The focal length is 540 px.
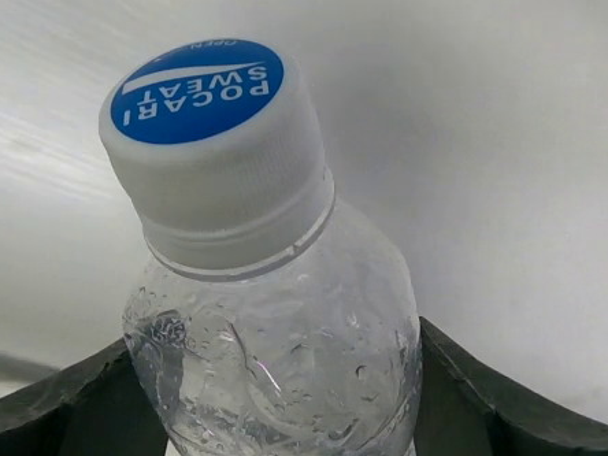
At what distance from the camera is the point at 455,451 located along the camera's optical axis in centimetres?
8.9

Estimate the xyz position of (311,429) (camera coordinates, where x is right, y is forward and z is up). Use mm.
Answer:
(2, 115, -44)

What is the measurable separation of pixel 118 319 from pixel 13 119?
0.10 meters

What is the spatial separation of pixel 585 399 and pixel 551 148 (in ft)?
0.54

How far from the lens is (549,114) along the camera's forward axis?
235 mm

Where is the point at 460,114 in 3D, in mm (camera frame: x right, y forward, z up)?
(67, 232, 49)

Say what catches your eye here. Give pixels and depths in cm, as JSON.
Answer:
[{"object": "blue-capped bottle", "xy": [274, 397], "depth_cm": 11.2}]

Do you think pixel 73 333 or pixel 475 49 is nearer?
pixel 475 49

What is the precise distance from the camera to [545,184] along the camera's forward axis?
0.25 meters

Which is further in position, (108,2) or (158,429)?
(108,2)

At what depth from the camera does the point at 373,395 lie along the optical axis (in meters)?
0.12

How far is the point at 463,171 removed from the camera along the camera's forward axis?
0.799 feet

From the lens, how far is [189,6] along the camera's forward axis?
0.21 m

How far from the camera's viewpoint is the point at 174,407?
0.390 ft

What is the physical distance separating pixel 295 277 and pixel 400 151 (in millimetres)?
139

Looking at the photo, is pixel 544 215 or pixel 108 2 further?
pixel 544 215

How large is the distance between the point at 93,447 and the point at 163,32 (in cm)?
16.4

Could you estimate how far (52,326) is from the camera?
0.26 meters
